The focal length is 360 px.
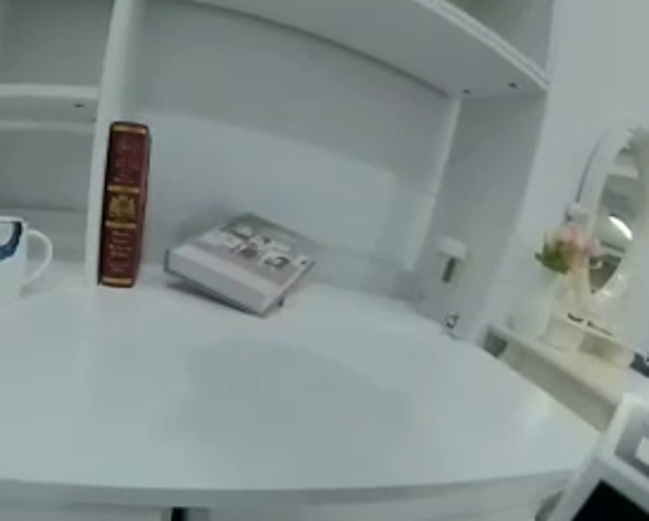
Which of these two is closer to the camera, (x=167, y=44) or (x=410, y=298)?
(x=167, y=44)

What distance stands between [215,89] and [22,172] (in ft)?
1.312

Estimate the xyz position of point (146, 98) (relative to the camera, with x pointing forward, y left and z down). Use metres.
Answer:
(0.634, 0.313, -0.324)

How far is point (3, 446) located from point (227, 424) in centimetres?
14.7

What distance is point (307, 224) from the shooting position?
816 mm

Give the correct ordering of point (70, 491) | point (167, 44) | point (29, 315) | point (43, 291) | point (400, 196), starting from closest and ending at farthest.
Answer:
1. point (70, 491)
2. point (29, 315)
3. point (43, 291)
4. point (167, 44)
5. point (400, 196)

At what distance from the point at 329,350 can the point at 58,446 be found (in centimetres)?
33.2

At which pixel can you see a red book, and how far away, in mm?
[122,203], 446 mm

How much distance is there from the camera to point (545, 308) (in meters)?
1.067

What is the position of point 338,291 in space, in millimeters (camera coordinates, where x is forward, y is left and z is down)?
(824, -33, 67)

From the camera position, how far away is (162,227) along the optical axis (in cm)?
68.6

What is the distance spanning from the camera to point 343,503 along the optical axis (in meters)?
0.195

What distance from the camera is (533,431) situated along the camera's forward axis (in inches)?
15.19

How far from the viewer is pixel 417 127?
878 millimetres

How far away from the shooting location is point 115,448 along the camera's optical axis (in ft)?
0.527

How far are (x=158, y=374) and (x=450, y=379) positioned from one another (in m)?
0.378

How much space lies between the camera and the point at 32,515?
0.120 meters

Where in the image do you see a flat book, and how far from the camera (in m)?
(243, 262), 0.544 m

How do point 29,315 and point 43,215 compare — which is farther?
point 43,215

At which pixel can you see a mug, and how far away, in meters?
(3, 253), 0.293 meters
